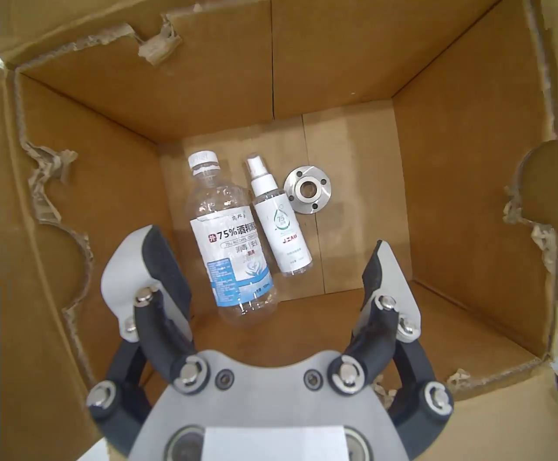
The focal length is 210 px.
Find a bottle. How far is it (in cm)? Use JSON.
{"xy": [273, 210], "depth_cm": 21.8}
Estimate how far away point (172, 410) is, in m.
0.051
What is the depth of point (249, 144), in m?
0.246
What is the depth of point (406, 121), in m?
0.226
